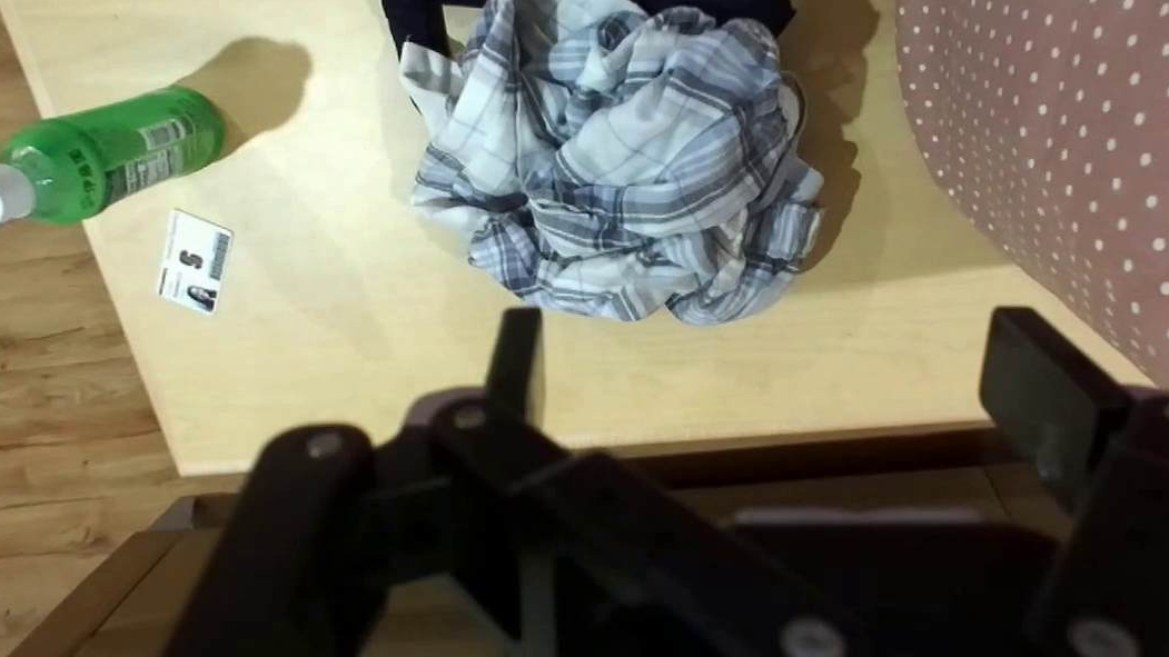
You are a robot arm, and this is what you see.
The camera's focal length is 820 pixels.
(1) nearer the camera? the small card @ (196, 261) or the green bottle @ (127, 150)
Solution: green bottle
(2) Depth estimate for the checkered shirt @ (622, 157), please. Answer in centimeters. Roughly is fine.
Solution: 50
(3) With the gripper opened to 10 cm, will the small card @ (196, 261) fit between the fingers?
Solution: yes
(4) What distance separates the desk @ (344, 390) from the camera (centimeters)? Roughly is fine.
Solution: 73
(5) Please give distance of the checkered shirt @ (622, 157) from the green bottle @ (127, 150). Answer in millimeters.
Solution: 332
